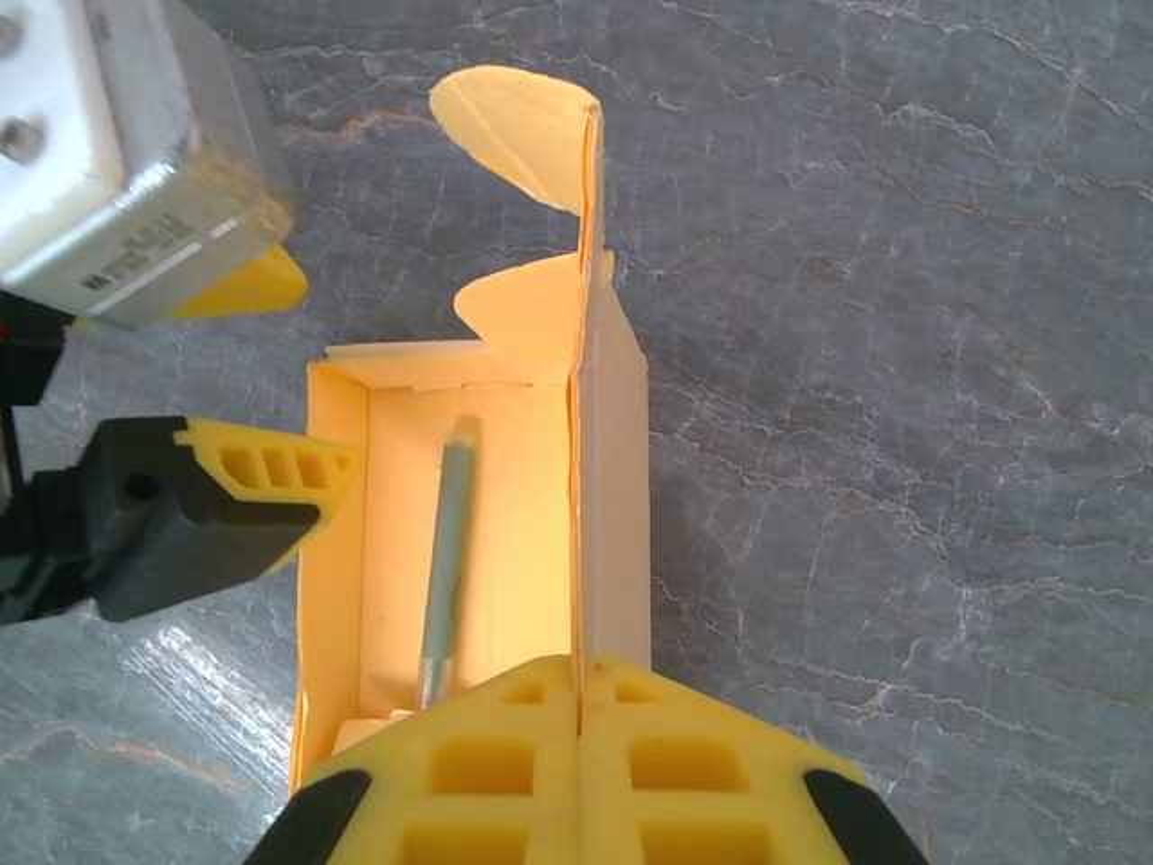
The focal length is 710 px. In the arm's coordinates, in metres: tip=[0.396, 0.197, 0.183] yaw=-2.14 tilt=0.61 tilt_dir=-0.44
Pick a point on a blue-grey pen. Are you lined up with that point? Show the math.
Blue-grey pen: at (445, 559)
Spot straight below the gripper: (627, 591)
Gap right in the image ≈ -0.066 m
Gap up in the image ≈ 0.011 m
Image right, in the arm's axes = (cos(yaw), sin(yaw)) = (cos(-2.14), sin(-2.14)) = (-0.539, -0.842)
Image up, in the arm's axes = (-sin(yaw), cos(yaw)) = (0.842, -0.539)
Move = gap right · image right + gap up · image up = -0.066 · (-0.539, -0.842) + 0.011 · (0.842, -0.539) = (0.045, 0.050) m
Goal = tip + move = (0.396, 0.197) + (0.045, 0.050) = (0.441, 0.247) m
Length of the move = √(0.045² + 0.050²) = 0.067 m
Lined up (within 0.02 m)? 0.067 ≥ 0.02, so no
